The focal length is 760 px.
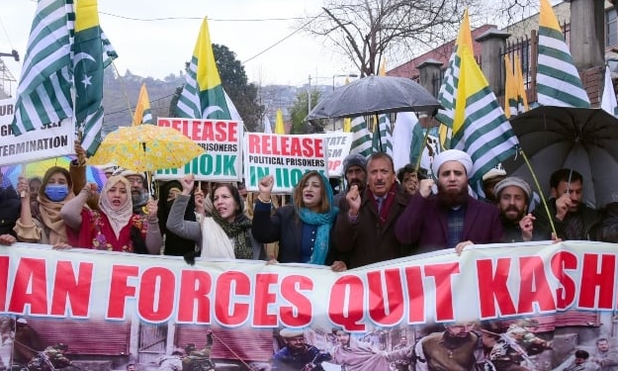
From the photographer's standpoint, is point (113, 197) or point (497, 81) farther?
point (497, 81)

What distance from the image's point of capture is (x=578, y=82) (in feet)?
19.2

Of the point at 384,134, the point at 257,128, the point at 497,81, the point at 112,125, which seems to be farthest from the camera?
the point at 112,125

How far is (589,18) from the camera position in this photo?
13.5 m

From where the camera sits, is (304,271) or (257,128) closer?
(304,271)

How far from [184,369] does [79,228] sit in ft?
4.10

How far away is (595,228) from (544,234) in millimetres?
451

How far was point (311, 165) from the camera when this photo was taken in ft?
21.0

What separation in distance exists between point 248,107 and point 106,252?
1812 inches

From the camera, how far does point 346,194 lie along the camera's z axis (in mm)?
5092

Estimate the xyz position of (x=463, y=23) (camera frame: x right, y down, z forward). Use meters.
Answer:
(1.35, -1.42, 6.69)

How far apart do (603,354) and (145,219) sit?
3.10 meters

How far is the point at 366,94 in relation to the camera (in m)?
6.53

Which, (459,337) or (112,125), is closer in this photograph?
(459,337)

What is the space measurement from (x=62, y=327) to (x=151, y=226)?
845 millimetres

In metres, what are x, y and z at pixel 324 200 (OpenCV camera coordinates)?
(0.11, 0.10, 5.18)

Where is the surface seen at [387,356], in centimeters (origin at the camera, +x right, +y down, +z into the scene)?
(47, 103, 460)

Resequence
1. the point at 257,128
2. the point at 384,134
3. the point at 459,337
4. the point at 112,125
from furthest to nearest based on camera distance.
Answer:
the point at 112,125, the point at 257,128, the point at 384,134, the point at 459,337

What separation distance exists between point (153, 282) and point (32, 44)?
1.87 m

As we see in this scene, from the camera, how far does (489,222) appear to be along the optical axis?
468 centimetres

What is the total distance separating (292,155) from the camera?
6.34 metres

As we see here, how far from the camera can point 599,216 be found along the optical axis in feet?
17.2

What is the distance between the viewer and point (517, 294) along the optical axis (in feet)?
15.1
